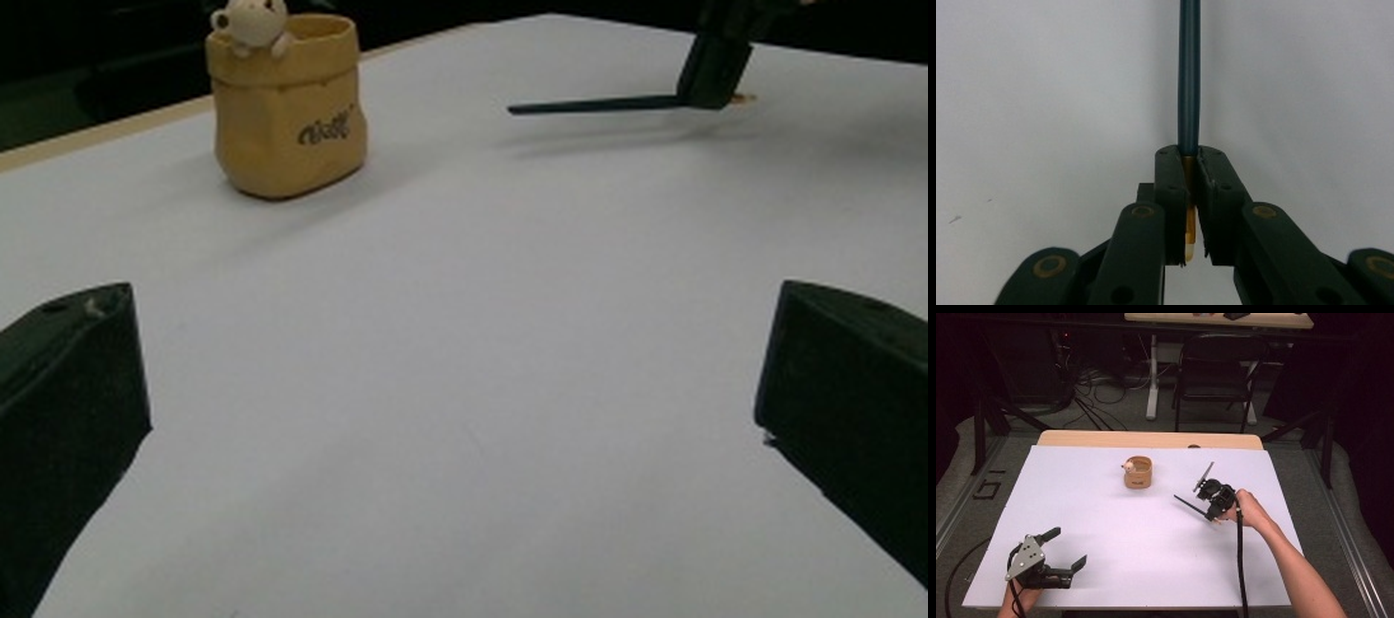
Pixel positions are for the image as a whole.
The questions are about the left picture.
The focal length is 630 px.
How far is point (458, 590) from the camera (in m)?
0.154
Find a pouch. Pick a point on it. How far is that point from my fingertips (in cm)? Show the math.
Where the fingertips would meet: pixel (463, 314), depth ≈ 11.2 cm
Pouch: pixel (287, 102), depth ≈ 30.7 cm
Ahead = object depth - fingertip depth = 30.7 - 11.2 = 19.5 cm
Right of the fingertips ≈ -6.9 cm
Down from the fingertips ≈ -10.1 cm
Total distance = sqrt(ahead^2 + right^2 + down^2) = sqrt(19.5^2 + (-6.9)^2 + (-10.1)^2) = 23.0 cm
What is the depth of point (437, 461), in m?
0.187
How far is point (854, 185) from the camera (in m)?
0.322
